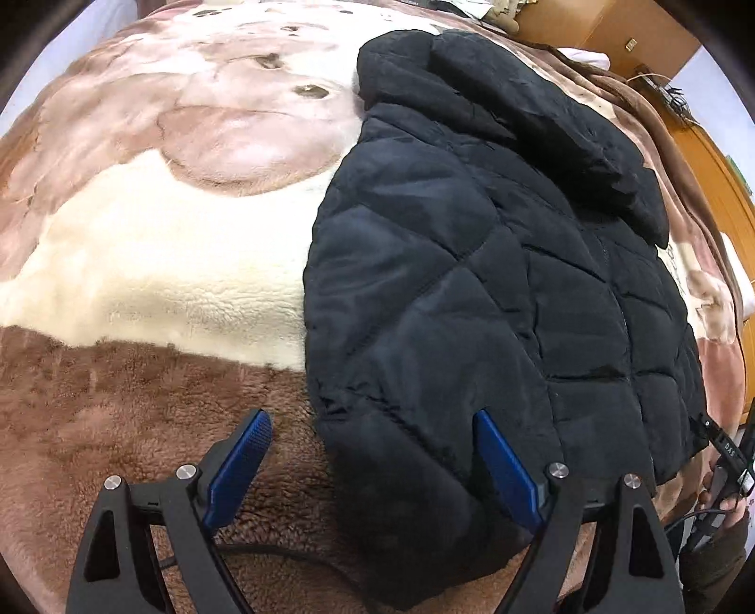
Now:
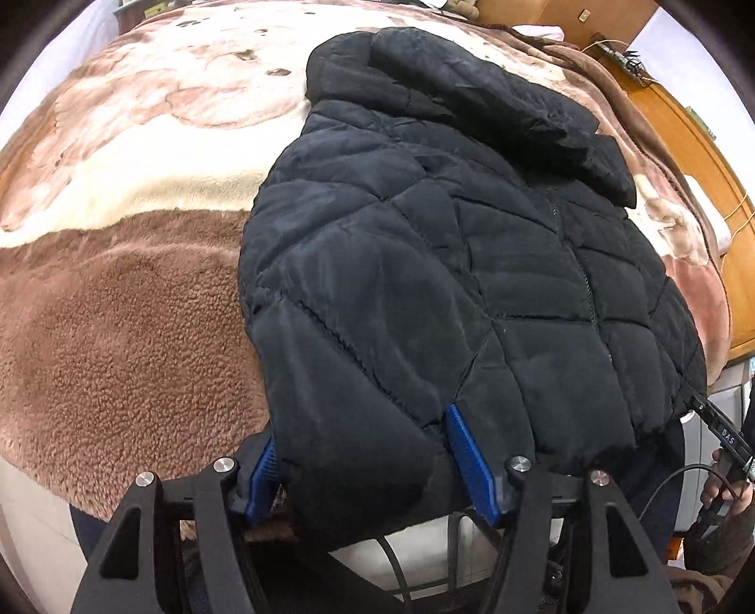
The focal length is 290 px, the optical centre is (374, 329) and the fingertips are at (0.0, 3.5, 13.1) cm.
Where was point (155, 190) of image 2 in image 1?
[137, 305]
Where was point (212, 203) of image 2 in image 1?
[222, 344]
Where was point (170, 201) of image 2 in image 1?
[160, 331]
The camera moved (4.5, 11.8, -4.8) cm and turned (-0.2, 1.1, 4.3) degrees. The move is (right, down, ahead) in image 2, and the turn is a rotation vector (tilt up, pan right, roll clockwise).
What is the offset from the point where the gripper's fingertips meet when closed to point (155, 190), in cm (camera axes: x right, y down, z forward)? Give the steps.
In image 1: (137, 305)
Lens distortion: too large to triangulate
Depth ≈ 17.7 cm
Right of the camera ≈ -19.2 cm
Down from the camera ≈ -12.2 cm
From the fingertips = (right, down, depth) − fingertips = (-19.2, -12.2, 17.7) − (0.0, 3.5, 13.1) = (-19.2, -15.7, 4.6) cm
Would the fingertips close on that exact spot? no
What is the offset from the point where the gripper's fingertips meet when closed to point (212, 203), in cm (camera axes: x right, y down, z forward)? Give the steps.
In image 1: (222, 344)
Lens distortion: too large to triangulate
Depth ≈ 19.1 cm
Right of the camera ≈ -13.1 cm
Down from the camera ≈ -10.2 cm
From the fingertips = (right, down, depth) − fingertips = (-13.1, -10.2, 19.1) − (0.0, 3.5, 13.1) = (-13.1, -13.7, 6.0) cm
Would the fingertips close on that exact spot? no
